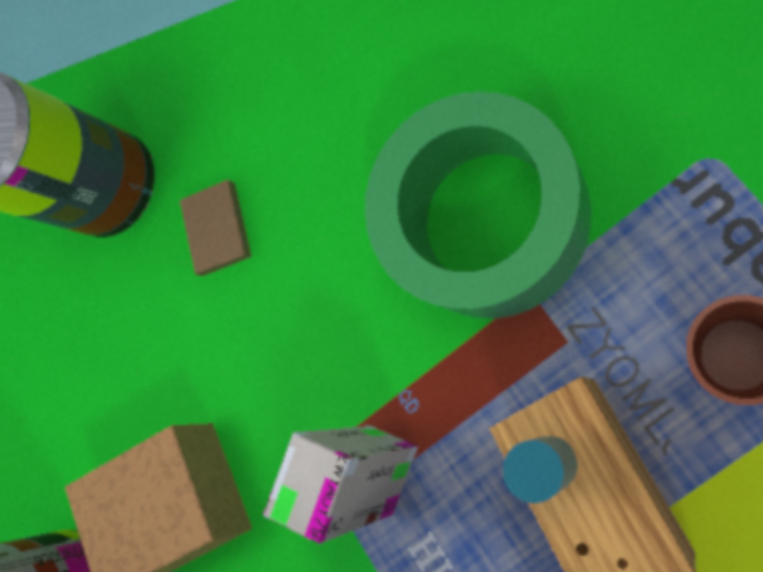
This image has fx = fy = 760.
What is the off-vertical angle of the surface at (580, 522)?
90 deg.
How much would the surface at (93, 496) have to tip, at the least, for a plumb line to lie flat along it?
90 deg.
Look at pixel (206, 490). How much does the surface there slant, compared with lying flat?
89 deg.
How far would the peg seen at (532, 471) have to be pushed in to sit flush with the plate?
40 mm.
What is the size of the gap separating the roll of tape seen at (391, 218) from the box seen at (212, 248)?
98 mm.
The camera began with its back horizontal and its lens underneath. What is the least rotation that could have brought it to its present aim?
24 deg.
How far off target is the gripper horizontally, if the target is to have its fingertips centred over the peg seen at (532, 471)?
22 mm.
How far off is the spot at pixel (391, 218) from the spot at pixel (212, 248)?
141 mm.
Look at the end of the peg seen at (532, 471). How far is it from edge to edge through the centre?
25 mm.
